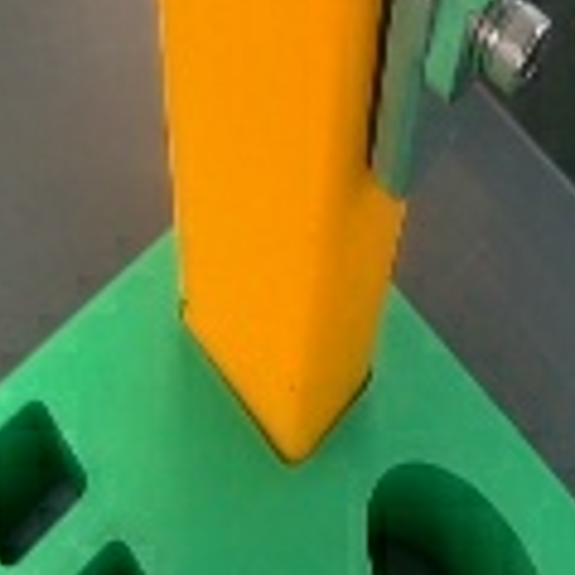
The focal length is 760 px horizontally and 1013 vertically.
Quick one: the surface at (219,99) or the surface at (495,282), which is farther out from the camera?
1) the surface at (495,282) 2) the surface at (219,99)
Answer:
1) the surface at (495,282)
what is distance of the surface at (558,509) to the camera
1) 21.5 cm 2) 9.7 cm 3) 14.4 cm
Answer:
1) 21.5 cm
How far does the camera sit from the surface at (480,369)?
1) 17.6 cm 2) 10.9 cm 3) 28.6 cm
Answer:
3) 28.6 cm
Which is farther out, the surface at (567,128) or the surface at (388,84)?
1) the surface at (388,84) 2) the surface at (567,128)
Answer:
2) the surface at (567,128)
Give me the range from the camera to the surface at (74,403).
1) 21.5 cm 2) 71.4 cm 3) 47.8 cm 4) 32.0 cm
Answer:
1) 21.5 cm
The surface at (480,369) is how far from the surface at (558,509)?
1) 7.4 cm 2) 1.2 cm 3) 4.0 cm 4) 2.2 cm
Answer:
1) 7.4 cm
